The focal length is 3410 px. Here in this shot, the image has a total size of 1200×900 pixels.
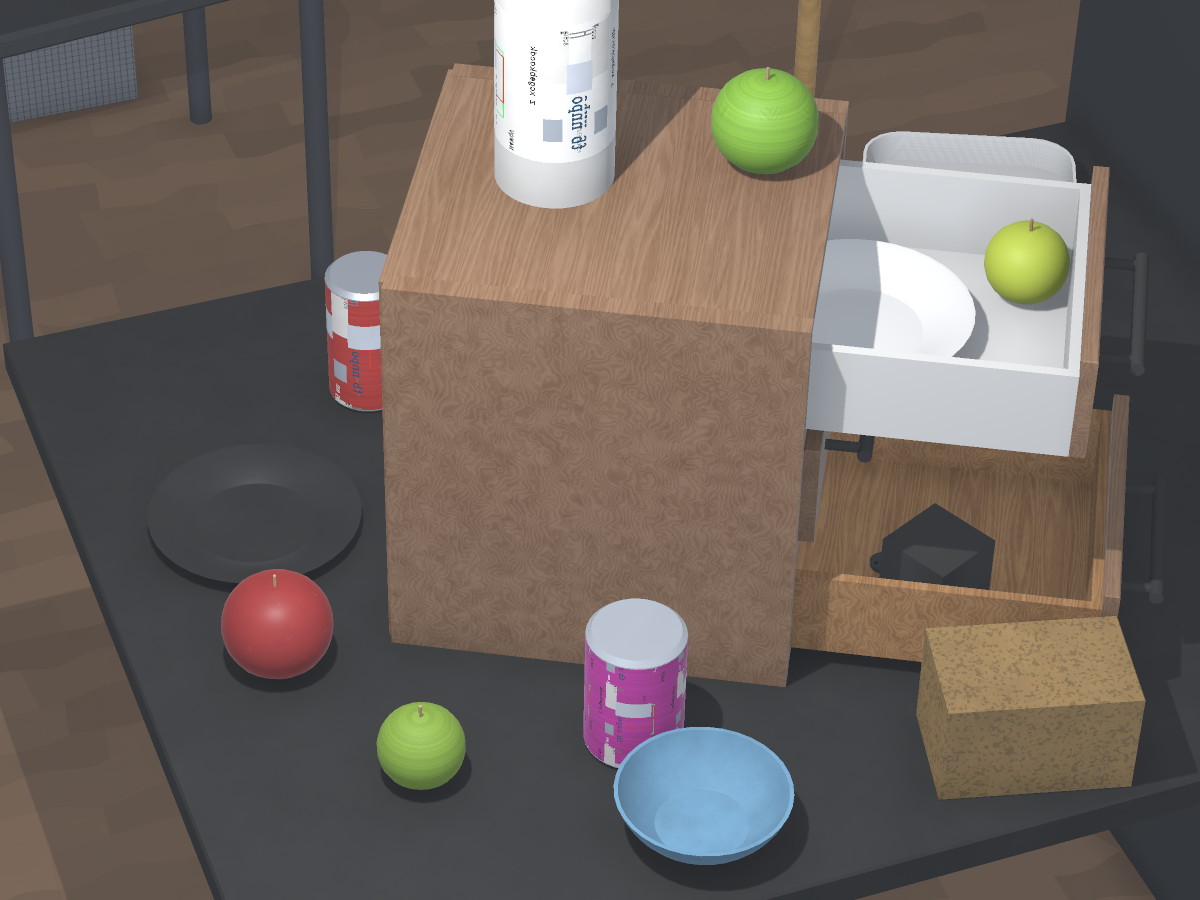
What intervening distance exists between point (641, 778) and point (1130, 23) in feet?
3.043

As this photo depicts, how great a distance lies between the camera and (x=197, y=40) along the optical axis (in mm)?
4283

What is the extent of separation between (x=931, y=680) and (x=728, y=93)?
451mm

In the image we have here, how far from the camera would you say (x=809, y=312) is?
2.373 meters

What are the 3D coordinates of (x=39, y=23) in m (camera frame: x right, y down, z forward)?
(-0.608, -0.462, 3.698)

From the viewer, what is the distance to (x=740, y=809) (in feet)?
8.091

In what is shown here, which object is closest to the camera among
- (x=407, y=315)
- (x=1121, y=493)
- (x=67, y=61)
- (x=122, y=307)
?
(x=407, y=315)

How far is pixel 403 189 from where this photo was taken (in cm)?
426.2

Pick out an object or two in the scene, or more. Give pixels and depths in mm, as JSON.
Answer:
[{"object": "block", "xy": [938, 551], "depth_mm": 2572}, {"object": "bowl", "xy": [703, 794], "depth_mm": 2477}]

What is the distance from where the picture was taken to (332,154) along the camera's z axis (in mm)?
4318

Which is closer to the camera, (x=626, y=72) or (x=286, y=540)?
(x=286, y=540)

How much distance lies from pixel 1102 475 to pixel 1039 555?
8.3cm

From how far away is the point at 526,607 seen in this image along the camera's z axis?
2.558 metres

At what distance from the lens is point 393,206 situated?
4.234m

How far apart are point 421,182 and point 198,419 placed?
41.2cm

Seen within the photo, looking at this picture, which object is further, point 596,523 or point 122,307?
point 122,307

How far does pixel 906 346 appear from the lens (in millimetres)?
2508

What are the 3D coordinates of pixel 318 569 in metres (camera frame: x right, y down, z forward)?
(-0.220, 0.093, 2.664)
